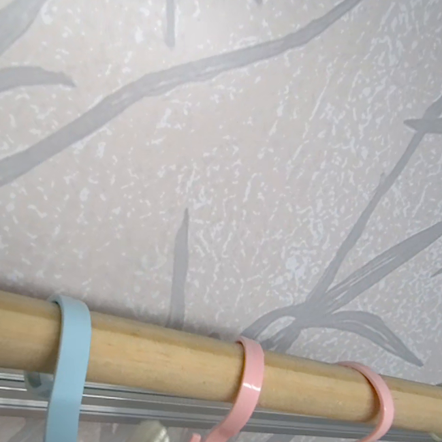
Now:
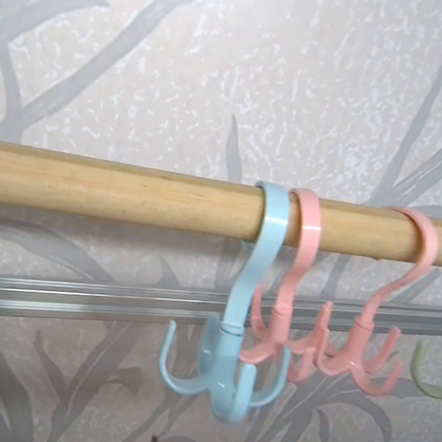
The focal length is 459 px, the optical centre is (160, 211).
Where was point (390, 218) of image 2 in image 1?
[351, 381]
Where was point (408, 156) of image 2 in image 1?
[343, 264]
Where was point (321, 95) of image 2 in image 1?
[272, 199]
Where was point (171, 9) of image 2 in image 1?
[138, 98]
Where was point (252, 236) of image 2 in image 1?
[220, 400]
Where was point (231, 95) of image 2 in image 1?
[186, 189]
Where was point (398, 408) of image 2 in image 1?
out of view
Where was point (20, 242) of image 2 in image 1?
out of view
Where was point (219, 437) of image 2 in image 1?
out of view
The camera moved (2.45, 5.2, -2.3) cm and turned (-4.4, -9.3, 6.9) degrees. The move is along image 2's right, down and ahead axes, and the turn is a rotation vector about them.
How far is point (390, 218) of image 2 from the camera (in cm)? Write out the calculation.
Match in image 1: (351, 381)
Lens distortion: small, but non-square pixels can throw off triangulation
Depth by eye ≈ 27.4 cm
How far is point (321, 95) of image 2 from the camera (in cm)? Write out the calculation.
Match in image 1: (272, 199)
Lens distortion: small, but non-square pixels can throw off triangulation
Depth by eye ≈ 53.2 cm
